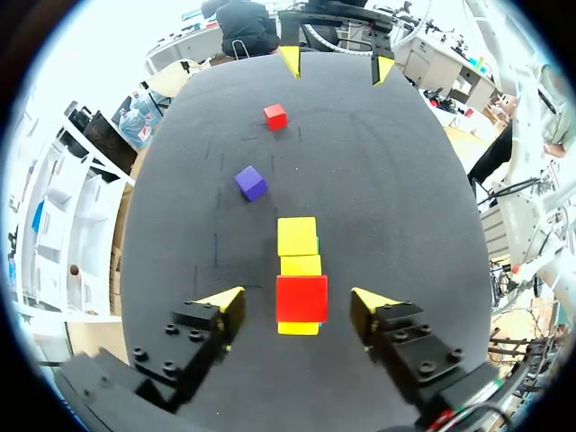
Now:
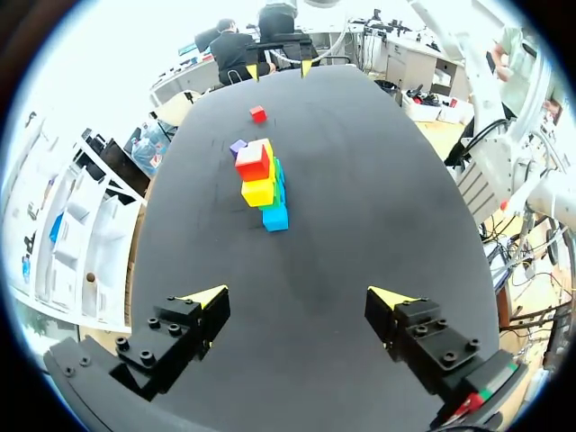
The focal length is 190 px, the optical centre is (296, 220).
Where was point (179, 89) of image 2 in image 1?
[178, 56]
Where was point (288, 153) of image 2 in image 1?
[322, 198]
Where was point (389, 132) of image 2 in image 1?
[440, 181]
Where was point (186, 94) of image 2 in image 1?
[183, 64]
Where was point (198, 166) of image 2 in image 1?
[189, 192]
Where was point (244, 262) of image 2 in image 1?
[265, 352]
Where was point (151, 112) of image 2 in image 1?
[142, 83]
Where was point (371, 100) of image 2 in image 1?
[419, 122]
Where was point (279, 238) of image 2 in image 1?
hidden
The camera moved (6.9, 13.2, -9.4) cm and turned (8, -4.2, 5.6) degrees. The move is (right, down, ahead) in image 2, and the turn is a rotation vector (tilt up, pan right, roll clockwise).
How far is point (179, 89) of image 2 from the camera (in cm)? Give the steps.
Match in image 1: (178, 56)
Lens distortion: too large to triangulate
Estimated depth: about 217.4 cm
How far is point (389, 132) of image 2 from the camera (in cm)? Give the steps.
Match in image 1: (440, 181)
Lens distortion: too large to triangulate
Estimated depth: about 34.8 cm
